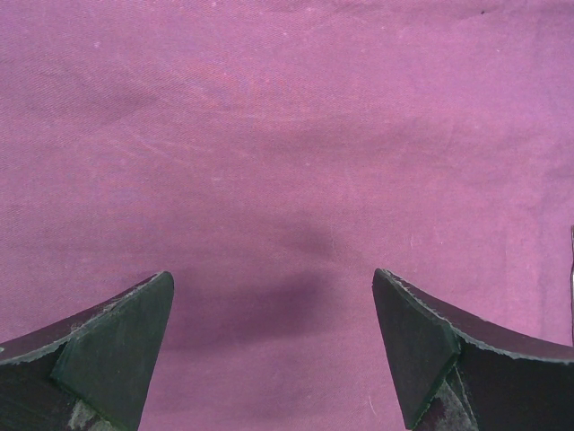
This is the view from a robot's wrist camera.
camera to the cloth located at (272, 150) distance pls
A. 9.7 centimeters
B. 17.3 centimeters
-> B
